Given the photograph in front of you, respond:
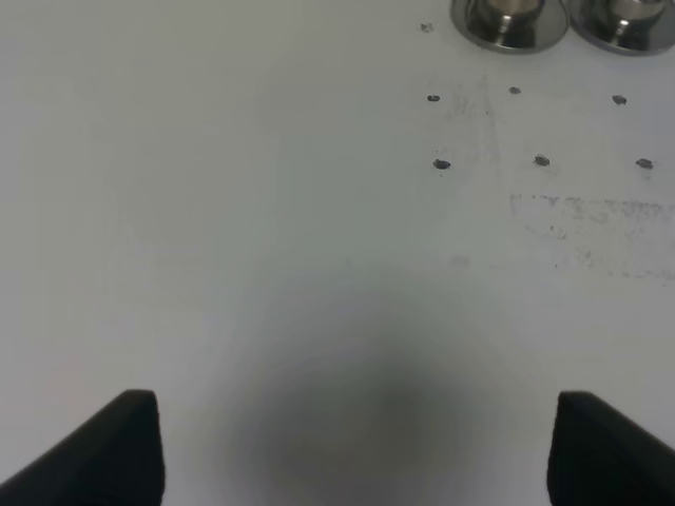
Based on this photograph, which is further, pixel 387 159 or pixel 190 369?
pixel 387 159

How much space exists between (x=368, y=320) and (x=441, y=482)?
0.093 metres

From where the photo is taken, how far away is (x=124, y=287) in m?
0.370

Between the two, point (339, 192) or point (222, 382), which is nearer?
point (222, 382)

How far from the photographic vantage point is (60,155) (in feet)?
1.406

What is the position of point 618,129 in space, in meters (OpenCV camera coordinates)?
(0.198, -0.084, 0.454)

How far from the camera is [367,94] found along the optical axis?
0.471 meters

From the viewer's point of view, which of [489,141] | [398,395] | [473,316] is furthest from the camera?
[489,141]

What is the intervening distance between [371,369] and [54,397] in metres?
0.163

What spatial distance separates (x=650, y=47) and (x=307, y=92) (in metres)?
0.267

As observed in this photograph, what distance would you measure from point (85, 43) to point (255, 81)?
5.46 inches

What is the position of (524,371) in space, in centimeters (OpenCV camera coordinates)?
(10.0, 6.5, 34.3)

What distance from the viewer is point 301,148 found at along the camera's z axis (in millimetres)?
438

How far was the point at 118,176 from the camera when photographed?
419mm

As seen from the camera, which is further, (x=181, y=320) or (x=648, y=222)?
(x=648, y=222)

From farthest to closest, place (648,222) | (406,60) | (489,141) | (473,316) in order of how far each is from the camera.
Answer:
(406,60)
(489,141)
(648,222)
(473,316)

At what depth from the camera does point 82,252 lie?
0.383 m

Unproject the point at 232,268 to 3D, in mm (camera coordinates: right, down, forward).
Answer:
(-61, 11, 378)

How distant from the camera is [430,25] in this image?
520mm

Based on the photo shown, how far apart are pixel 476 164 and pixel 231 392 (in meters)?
0.221

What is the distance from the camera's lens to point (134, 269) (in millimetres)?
377

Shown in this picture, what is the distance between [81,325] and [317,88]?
9.31 inches

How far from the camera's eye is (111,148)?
433 millimetres
